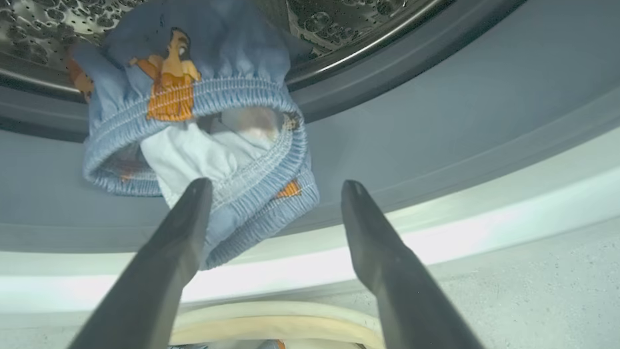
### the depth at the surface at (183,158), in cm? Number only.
13.6

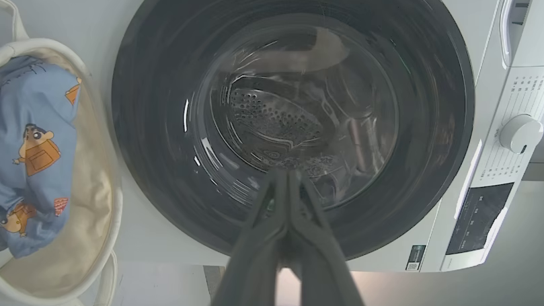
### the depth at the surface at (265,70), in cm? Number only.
48.5

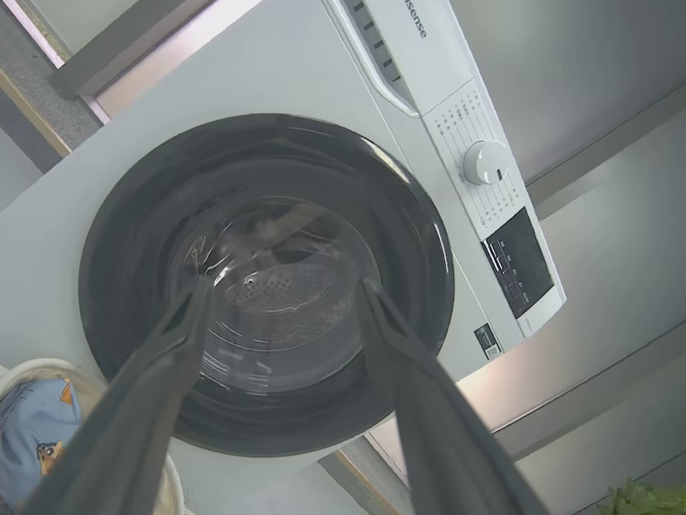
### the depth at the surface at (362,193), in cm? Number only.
44.3

